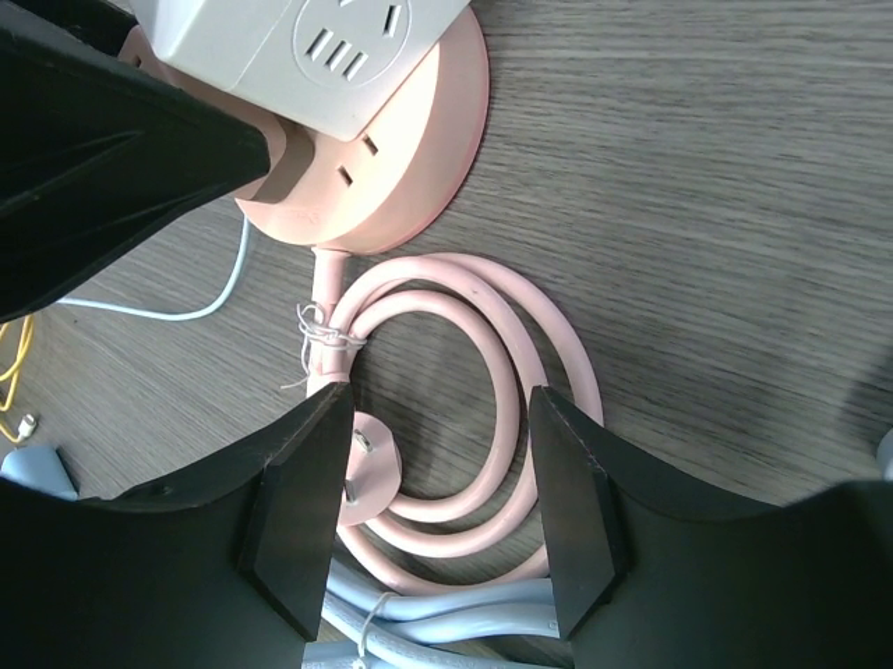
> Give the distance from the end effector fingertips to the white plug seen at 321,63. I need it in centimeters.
9.0 cm.
